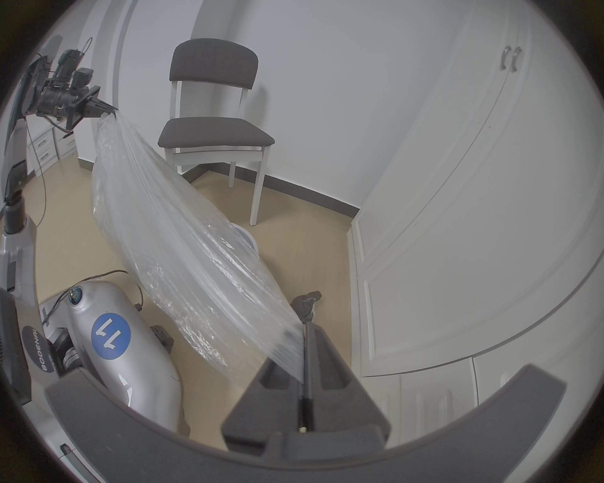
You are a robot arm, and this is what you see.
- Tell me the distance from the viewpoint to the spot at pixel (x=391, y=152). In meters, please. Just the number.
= 0.817
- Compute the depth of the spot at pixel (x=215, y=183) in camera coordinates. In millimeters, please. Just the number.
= 961
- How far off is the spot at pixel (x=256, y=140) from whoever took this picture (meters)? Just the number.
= 0.484
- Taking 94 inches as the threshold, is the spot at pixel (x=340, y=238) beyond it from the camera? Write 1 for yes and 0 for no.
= 0
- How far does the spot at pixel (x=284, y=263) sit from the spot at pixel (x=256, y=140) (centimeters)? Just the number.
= 51.1
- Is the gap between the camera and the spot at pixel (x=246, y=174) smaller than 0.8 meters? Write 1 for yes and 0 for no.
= 0
